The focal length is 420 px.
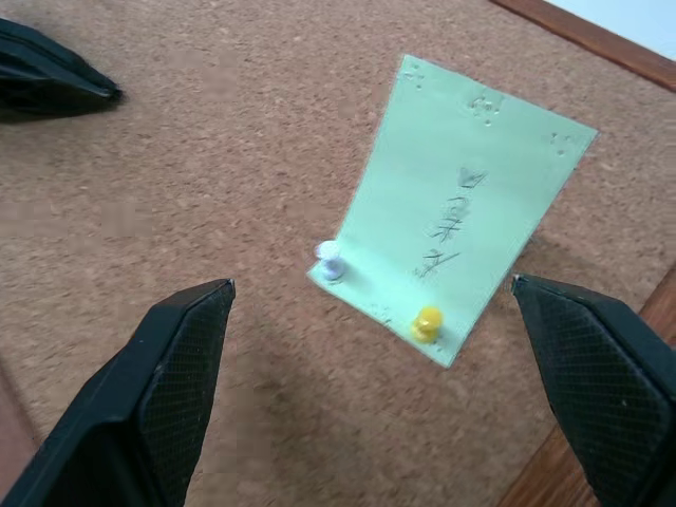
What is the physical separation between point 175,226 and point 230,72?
3.26 inches

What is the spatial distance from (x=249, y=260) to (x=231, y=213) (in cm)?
2.0

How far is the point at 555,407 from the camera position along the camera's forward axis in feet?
0.280

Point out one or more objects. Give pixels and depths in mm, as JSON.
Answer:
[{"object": "white pushpin", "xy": [330, 257], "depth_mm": 122}, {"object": "yellow pushpin", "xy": [428, 323], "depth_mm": 114}, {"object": "green note", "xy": [459, 247], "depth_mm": 124}]

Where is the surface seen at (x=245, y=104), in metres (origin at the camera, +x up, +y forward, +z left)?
(0.063, 0.173, 0.036)

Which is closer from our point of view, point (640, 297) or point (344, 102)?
point (640, 297)

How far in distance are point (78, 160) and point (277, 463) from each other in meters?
0.132

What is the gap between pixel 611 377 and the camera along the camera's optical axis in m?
0.068

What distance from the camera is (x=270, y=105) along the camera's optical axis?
0.566 feet

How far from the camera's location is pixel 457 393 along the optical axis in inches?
4.51

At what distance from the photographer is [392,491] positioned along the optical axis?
0.336 ft

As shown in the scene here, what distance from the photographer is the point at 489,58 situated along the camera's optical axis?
191mm

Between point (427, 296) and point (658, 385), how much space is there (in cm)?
7.1

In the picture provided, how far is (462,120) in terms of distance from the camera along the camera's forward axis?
11.7 cm

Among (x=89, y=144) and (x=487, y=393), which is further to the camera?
(x=89, y=144)

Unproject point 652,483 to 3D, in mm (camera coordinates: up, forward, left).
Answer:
(-33, 60, -46)

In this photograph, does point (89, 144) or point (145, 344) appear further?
point (89, 144)

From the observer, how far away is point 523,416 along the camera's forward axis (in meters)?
0.112
